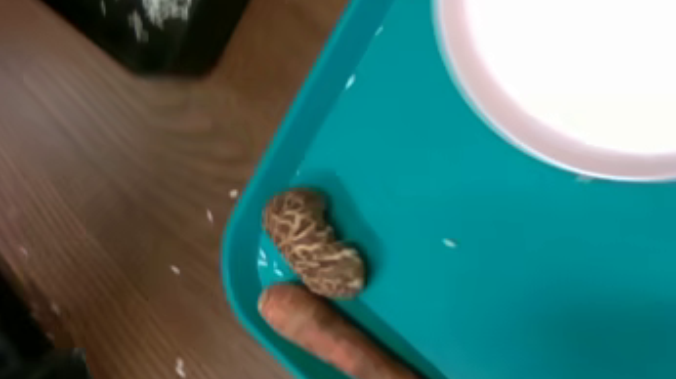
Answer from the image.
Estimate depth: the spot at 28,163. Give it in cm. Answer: About 50.1cm
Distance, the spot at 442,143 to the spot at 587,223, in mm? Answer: About 82mm
